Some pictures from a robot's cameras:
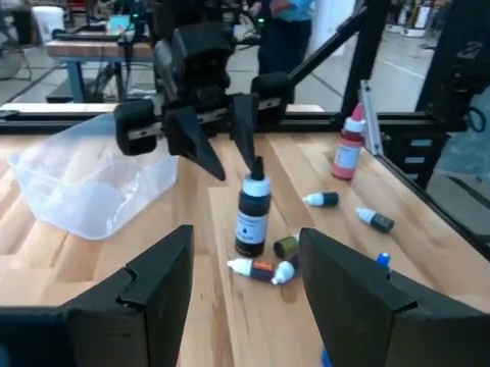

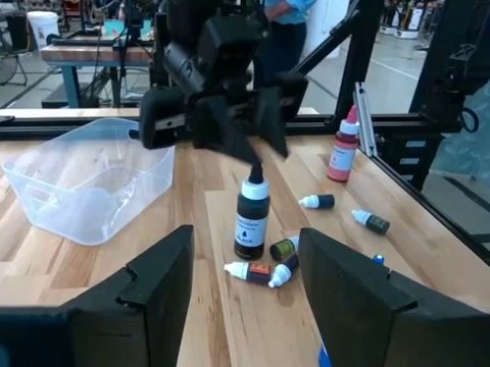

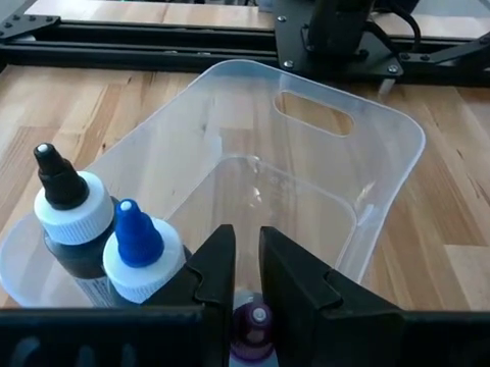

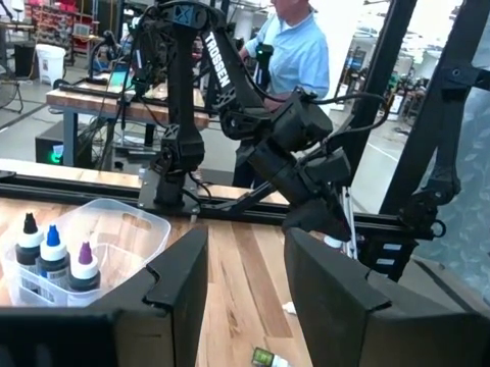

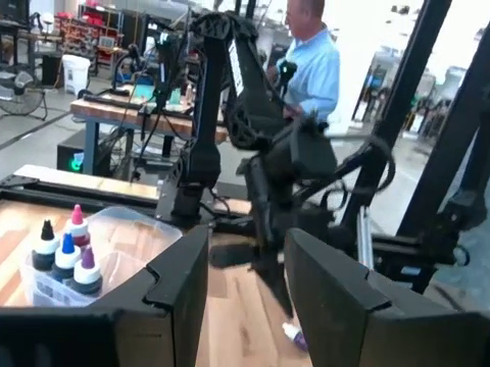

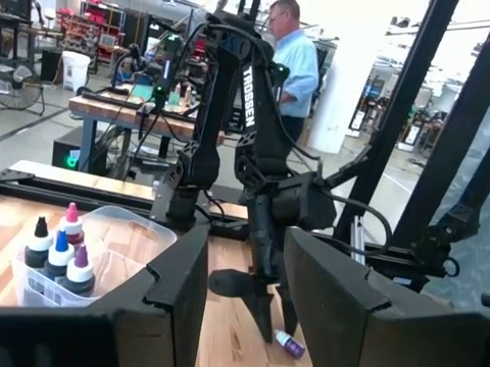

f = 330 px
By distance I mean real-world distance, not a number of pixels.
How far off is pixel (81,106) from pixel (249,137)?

139.7 centimeters

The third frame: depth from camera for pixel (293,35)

37.3 centimeters

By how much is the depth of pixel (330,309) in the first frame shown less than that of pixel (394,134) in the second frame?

67.9 centimeters

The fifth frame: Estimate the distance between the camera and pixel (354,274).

7.3 centimeters

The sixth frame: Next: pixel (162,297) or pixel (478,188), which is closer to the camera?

Pixel (162,297)

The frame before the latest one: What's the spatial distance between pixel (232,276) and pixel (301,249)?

51.9 centimeters

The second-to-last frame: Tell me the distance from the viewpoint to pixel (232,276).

58.5 centimeters

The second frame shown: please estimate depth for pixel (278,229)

43.9 centimeters

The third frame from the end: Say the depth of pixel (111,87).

188.1 centimeters

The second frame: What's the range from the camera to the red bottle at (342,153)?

53.6 centimeters

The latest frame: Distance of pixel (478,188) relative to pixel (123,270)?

72.7 centimeters

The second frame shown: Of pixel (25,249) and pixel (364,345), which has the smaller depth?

Pixel (364,345)

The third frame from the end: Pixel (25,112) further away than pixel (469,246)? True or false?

True

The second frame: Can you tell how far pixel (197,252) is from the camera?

38.8 centimeters

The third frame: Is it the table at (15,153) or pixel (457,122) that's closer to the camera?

The table at (15,153)

